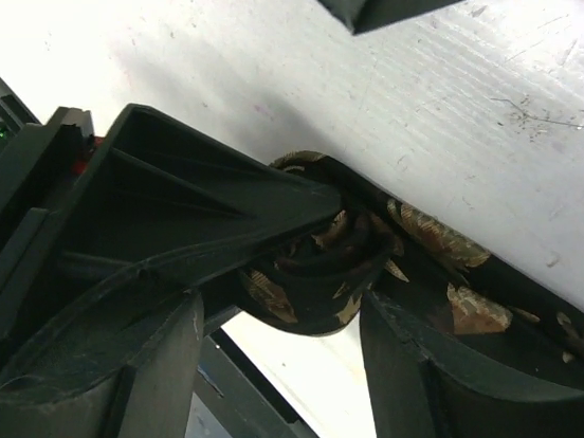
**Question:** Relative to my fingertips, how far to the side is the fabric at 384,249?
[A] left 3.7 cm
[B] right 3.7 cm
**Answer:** B

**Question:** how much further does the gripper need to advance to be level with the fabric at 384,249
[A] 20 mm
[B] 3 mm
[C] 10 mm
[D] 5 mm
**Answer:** A

